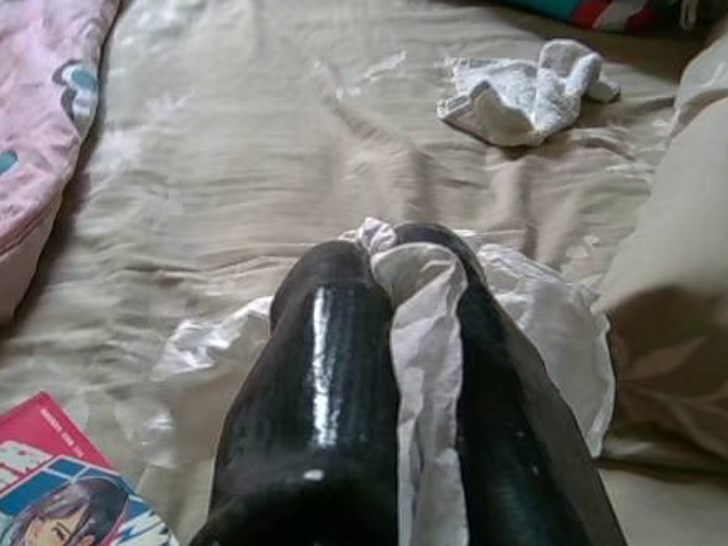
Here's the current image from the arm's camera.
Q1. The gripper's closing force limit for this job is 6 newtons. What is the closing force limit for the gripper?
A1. 6 newtons.

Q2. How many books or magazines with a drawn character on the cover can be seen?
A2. There is one.

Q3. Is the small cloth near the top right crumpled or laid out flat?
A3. It is crumpled.

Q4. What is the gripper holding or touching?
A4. A thin white cloth.

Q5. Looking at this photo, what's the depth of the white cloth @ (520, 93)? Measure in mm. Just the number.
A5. 672

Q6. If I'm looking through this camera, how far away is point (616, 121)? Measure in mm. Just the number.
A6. 679

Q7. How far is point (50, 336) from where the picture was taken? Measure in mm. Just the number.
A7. 452

